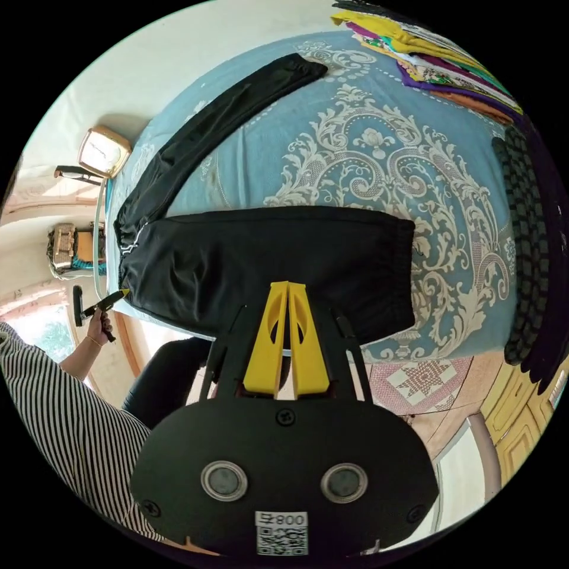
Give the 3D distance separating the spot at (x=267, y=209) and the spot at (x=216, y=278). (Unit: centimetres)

It's about 16.2 centimeters.

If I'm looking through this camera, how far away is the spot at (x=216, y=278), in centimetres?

About 31.1 centimeters.

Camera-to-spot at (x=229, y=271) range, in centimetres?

Depth: 29.8 centimeters.

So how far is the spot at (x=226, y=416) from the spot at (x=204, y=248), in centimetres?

It's about 33.8 centimeters.

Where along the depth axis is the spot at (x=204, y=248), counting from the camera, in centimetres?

I'd estimate 31.7 centimeters.

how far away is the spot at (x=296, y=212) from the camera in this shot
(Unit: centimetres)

Somewhere near 23.7 centimeters.

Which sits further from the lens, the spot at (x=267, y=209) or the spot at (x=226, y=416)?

the spot at (x=267, y=209)

